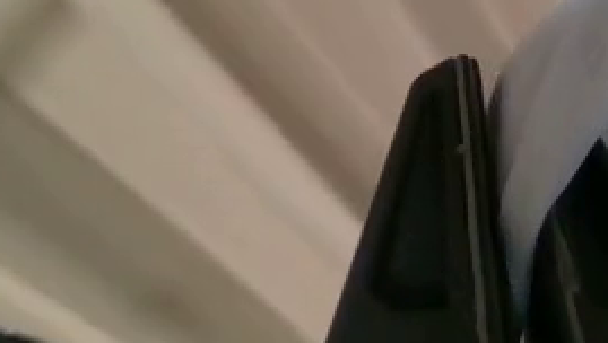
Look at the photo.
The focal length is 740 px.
Q: Give the depth of point <48, 285> relative to the camera. No need to be exact.
A: roughly 61 centimetres
Q: Tell me the distance between the camera and point <23, 204>. No need to be exact.
A: roughly 58 centimetres
Q: For the log: distance between point <19, 215> and point <23, 204>? No need to be exact.
A: roughly 1 centimetre
Q: Give the depth of point <62, 292> relative to the camera. No need to be exact.
A: roughly 62 centimetres
Q: does the camera sit more than 100 centimetres from point <19, 215>
A: no
